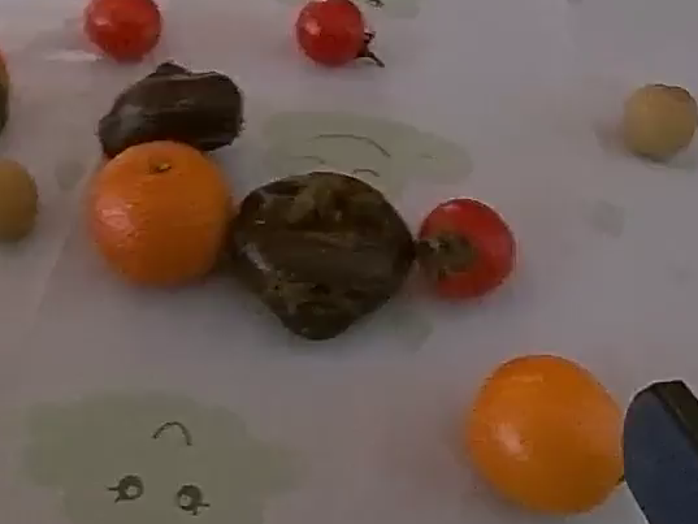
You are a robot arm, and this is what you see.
Query: With the orange at pixel (546, 423) as the fixed target, is the red tomato at pixel (467, 247) moved down or up in the image?
Result: down
Query: The gripper's maximum opening is 1 centimetre. Is the red tomato at pixel (467, 247) too wide to go between the fingers?
Result: yep
Query: In which direction, left or right, would the red tomato at pixel (467, 247) need to slide to be horizontally centred in this wrist-camera image?
Result: left
